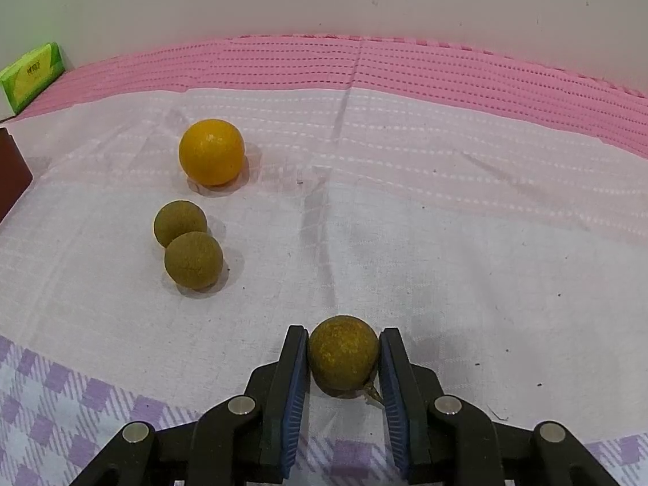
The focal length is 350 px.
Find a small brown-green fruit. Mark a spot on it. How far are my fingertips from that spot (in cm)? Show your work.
Where the fingertips would meet: at (345, 346), depth ≈ 12.9 cm
Small brown-green fruit: at (193, 259), depth ≈ 13.0 cm
Forward = object depth - fingertip depth = 13.0 - 12.9 = 0.1 cm
Right of the fingertips ≈ -6.0 cm
Down from the fingertips ≈ -3.2 cm
Distance = sqrt(forward^2 + right^2 + down^2) = sqrt(0.1^2 + (-6.0)^2 + (-3.2)^2) = 6.8 cm
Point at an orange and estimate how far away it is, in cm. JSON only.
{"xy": [212, 148], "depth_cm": 16.5}
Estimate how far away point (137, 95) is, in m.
0.270
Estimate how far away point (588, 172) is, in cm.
21.0
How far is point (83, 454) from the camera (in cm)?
9.1
